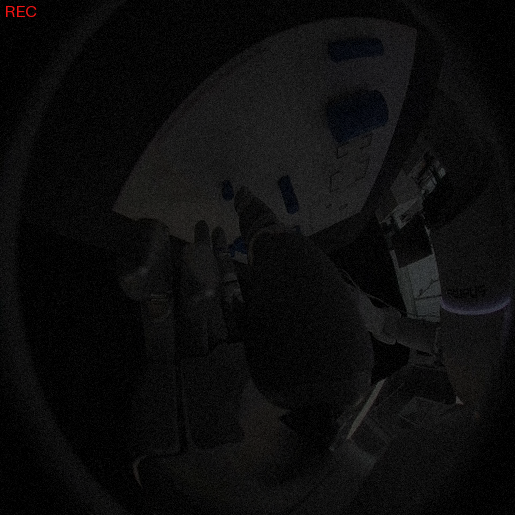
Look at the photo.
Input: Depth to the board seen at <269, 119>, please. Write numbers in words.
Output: ten centimetres
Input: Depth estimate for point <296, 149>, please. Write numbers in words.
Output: fifteen centimetres
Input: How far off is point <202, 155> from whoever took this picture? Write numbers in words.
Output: eleven centimetres
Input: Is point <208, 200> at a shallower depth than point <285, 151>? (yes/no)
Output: no
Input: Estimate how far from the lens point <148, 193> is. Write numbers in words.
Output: fourteen centimetres
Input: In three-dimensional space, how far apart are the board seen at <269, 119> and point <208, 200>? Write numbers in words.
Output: eleven centimetres
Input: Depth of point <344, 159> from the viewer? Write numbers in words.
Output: fifteen centimetres
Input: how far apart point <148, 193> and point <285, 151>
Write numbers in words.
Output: sixteen centimetres
